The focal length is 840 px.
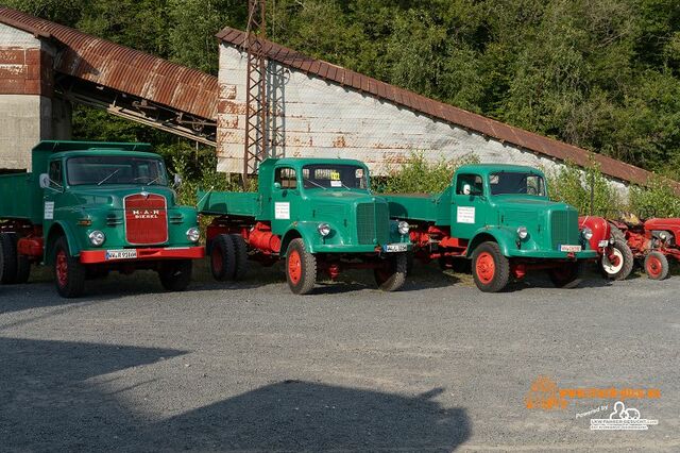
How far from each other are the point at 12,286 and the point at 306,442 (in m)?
10.1

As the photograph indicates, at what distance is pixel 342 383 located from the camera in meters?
7.30

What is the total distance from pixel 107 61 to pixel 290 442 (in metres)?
23.1

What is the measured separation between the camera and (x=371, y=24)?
3912 cm

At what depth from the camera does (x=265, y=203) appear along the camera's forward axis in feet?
49.0

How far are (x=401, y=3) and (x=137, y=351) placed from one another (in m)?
33.2

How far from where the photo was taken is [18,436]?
574 centimetres

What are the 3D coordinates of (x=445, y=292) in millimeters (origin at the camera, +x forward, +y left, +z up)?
(13898, -1749, -1099)

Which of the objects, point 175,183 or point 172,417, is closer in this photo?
point 172,417

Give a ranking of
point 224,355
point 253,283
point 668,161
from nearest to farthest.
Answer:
1. point 224,355
2. point 253,283
3. point 668,161

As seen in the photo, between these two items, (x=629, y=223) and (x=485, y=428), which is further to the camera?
(x=629, y=223)

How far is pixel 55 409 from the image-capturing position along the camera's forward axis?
6391 millimetres

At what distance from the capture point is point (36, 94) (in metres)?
25.6

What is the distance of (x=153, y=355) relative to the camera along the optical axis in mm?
8344

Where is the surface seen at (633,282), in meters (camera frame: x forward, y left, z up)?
(15.69, -5.49, -1.04)

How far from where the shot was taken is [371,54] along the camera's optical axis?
3612 centimetres

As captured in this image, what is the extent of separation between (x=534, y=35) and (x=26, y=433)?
1357 inches

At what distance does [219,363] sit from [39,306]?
4608 mm

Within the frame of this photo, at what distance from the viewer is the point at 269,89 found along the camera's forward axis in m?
26.5

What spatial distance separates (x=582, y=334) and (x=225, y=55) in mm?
19264

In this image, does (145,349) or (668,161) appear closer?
(145,349)

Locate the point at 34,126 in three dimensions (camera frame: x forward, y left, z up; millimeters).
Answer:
(25641, 9323, 3064)

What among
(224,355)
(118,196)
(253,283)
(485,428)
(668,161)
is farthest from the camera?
(668,161)
